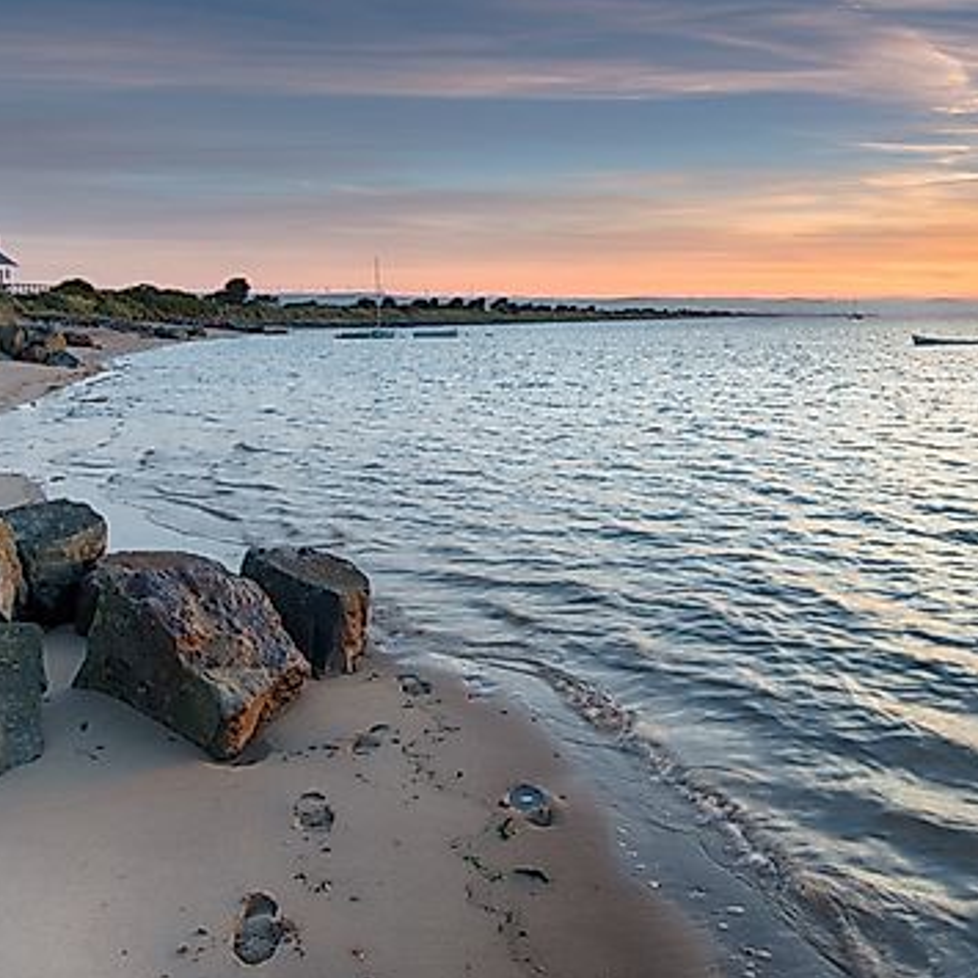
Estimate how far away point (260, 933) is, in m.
4.598
